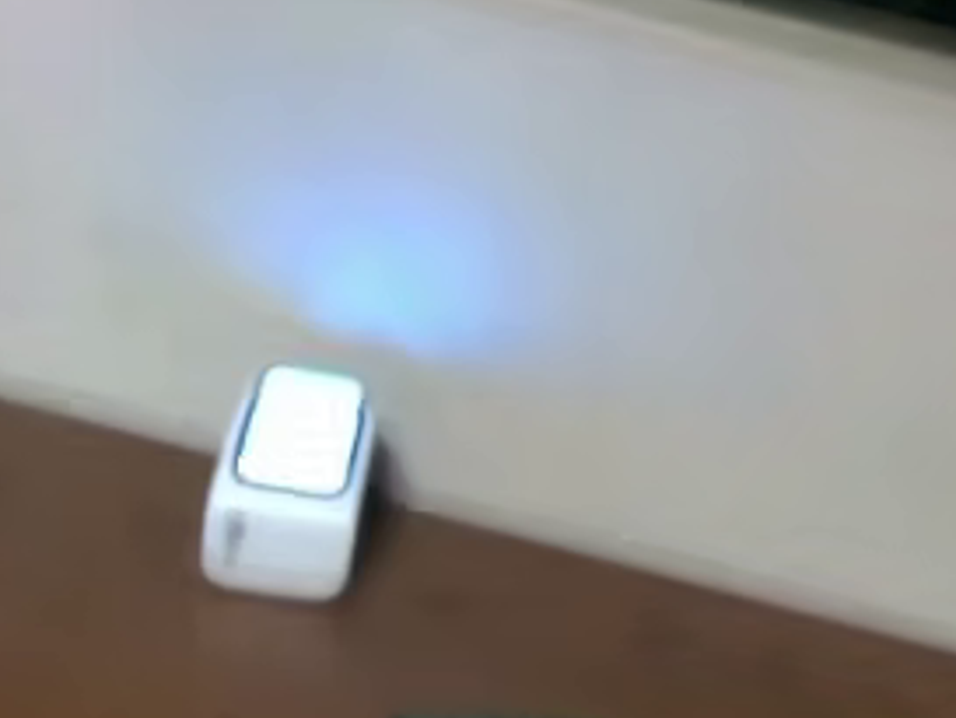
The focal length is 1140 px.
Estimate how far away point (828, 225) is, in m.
0.705
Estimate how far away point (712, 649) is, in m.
0.751
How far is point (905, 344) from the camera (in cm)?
72.9
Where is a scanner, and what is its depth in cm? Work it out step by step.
Location: (295, 485)
Edge pixels: (216, 467), (364, 495)
Size in pixels = sqrt((364 - 216)^2 + (495 - 467)^2) = 151 px
True size ≈ 9.2 cm
Distance = focal length * true size / size in pixels = 1140 * 9.2 / 151 = 69.5 cm
